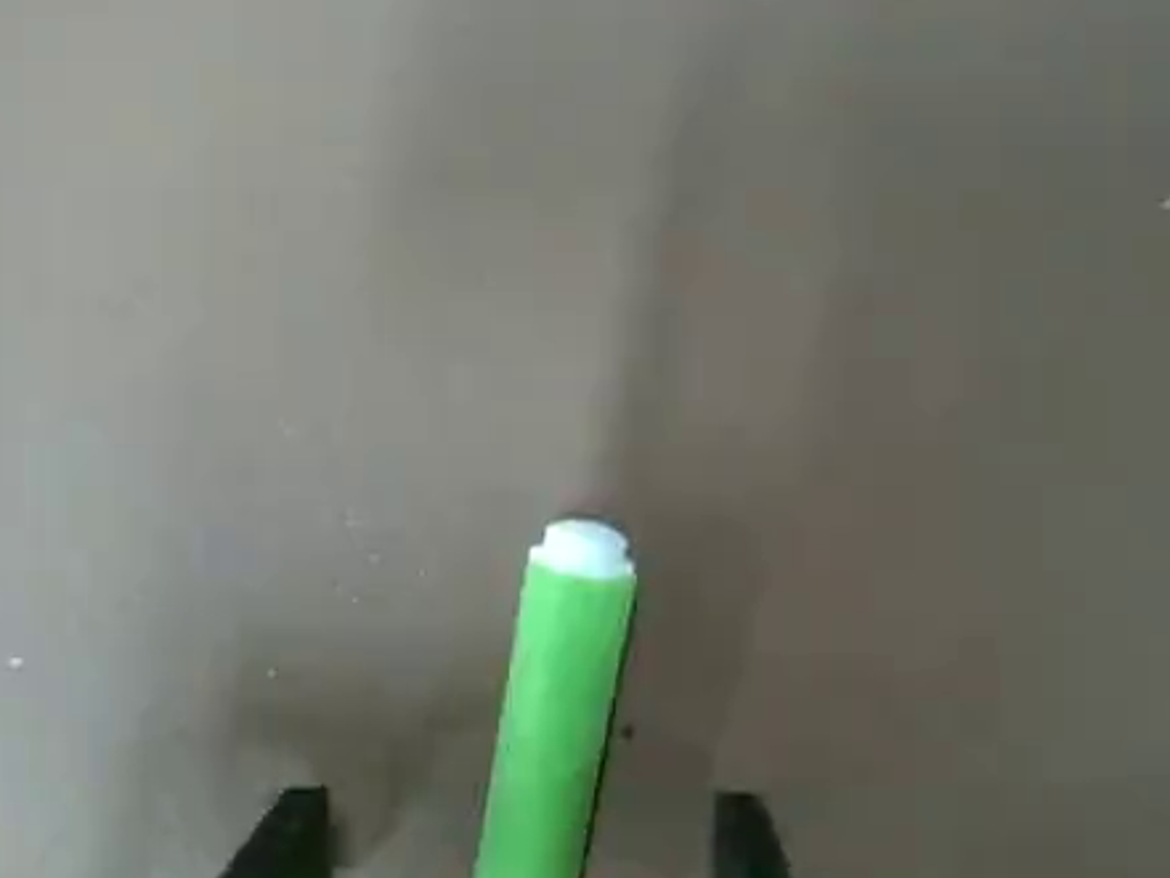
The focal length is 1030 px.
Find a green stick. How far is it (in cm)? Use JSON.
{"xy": [550, 778], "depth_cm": 14.0}
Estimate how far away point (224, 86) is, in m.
0.14
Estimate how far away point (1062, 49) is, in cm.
13.6
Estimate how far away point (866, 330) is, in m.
0.14
